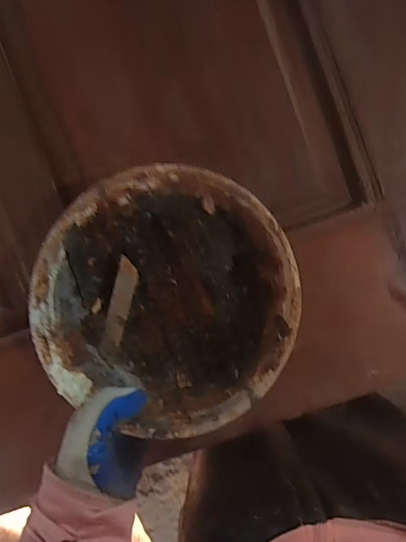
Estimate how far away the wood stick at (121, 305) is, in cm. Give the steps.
Endpoints: (129, 260), (107, 353)
Actual span ≈ 8.4 cm
Apparent span = √((129 − 107)² + (353 − 260)²) = 96 px
Focal length ≈ 430 px
Distance from the camera = focal length × actual span ÷ apparent span = 430 × 8.4 ÷ 96 = 37.6 cm
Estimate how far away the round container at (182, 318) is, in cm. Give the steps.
Endpoints: (165, 163), (165, 439)
Actual span ≈ 23.4 cm
Apparent span = 439 − 163 = 276 px
Distance from the camera = focal length × actual span ÷ apparent span = 430 × 23.4 ÷ 276 = 36.5 cm
